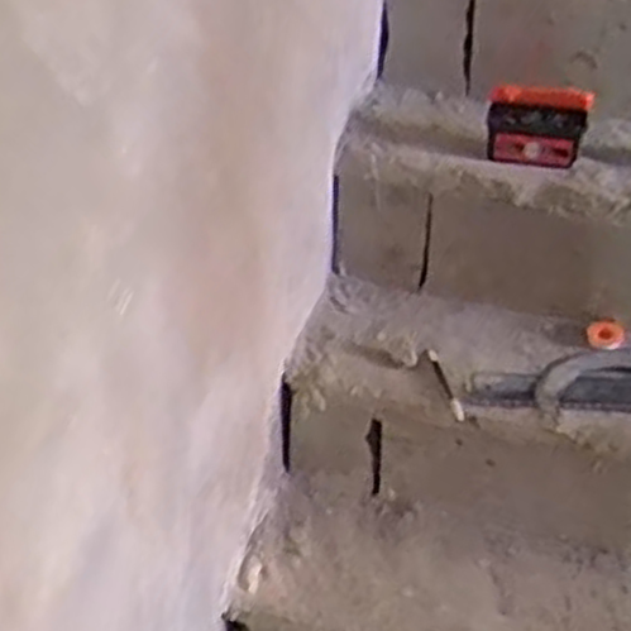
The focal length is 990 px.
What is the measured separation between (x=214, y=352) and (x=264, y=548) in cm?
40.8

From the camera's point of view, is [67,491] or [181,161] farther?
[181,161]

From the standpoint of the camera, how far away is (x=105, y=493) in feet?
3.010

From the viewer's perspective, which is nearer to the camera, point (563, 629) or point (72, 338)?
point (72, 338)

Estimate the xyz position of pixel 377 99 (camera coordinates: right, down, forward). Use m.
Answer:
(0.100, -0.345, 1.642)

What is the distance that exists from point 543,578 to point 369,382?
388 millimetres

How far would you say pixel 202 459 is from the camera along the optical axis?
1194 millimetres

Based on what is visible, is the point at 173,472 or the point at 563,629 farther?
the point at 563,629

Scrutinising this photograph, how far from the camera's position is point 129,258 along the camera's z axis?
88.7cm

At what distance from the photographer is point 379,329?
1559 mm

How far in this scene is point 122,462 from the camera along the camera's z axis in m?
0.945

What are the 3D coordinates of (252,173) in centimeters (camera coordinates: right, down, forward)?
(-7.5, -16.7, 121.2)

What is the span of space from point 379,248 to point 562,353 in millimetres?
326

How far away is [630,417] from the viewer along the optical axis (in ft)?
4.538

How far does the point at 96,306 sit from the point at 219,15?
370 millimetres

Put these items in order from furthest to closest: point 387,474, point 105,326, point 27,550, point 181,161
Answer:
point 387,474, point 181,161, point 105,326, point 27,550

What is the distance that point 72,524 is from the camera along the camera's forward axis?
865 mm

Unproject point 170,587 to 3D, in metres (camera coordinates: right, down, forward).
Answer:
(-0.173, 0.324, 1.158)

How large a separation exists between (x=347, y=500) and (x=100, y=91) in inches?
35.70

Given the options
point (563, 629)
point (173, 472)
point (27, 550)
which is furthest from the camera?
point (563, 629)

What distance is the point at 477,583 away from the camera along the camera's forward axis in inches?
56.08

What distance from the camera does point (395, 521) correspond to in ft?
4.940

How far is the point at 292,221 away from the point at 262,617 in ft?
1.843
